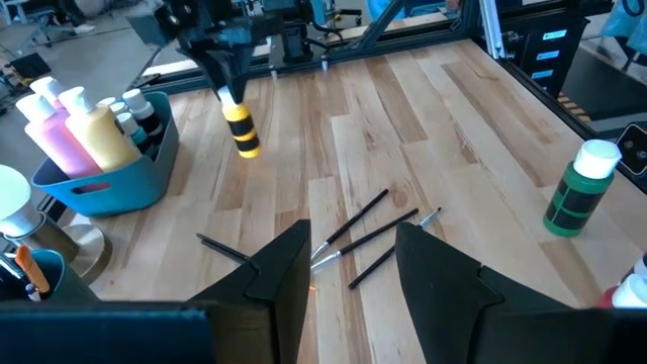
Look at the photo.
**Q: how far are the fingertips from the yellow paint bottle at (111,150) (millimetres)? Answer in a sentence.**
The yellow paint bottle at (111,150) is located 398 mm from the end effector's fingertips.

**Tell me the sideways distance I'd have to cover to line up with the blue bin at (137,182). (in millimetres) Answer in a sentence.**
Measured left/right from the fingertips, the blue bin at (137,182) sits 252 mm to the left.

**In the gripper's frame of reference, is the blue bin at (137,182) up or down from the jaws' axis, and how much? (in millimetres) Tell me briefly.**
Move 85 mm down.

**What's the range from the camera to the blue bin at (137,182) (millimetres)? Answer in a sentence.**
The blue bin at (137,182) has a depth from the camera of 418 mm.

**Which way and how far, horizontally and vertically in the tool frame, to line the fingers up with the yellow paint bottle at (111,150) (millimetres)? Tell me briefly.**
Shift 271 mm to the left and 40 mm down.

